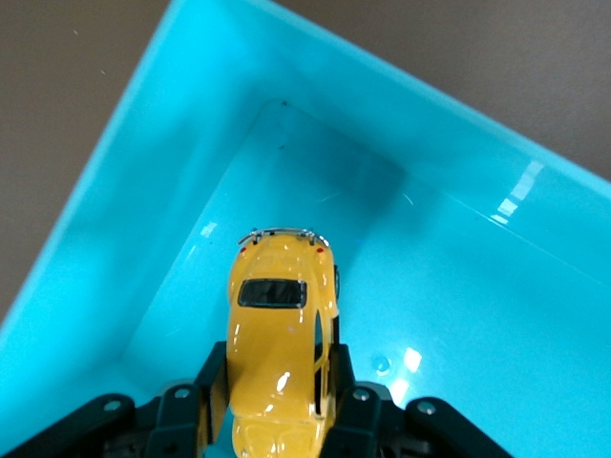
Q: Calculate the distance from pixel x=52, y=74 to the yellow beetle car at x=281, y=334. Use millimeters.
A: 266mm
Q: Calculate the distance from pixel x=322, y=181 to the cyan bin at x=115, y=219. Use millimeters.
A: 118mm
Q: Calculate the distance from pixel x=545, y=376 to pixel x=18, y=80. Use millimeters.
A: 407mm
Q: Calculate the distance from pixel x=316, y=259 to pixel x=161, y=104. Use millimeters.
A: 94mm
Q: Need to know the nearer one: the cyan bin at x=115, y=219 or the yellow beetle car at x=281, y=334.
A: the yellow beetle car
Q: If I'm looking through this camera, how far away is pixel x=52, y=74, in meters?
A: 0.267m
